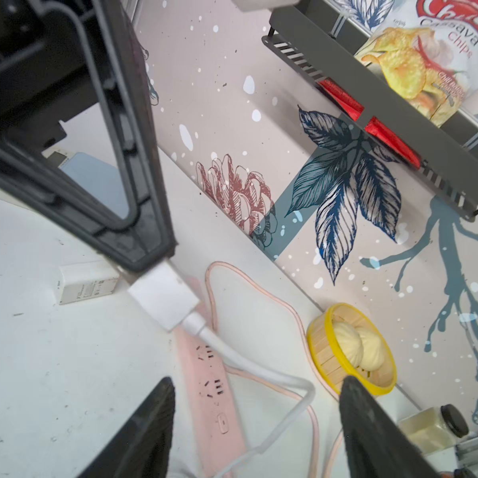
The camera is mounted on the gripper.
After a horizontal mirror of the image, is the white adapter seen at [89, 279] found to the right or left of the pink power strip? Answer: right
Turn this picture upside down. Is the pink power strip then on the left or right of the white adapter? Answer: left
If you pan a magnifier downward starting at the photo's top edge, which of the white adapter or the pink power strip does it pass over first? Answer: the white adapter
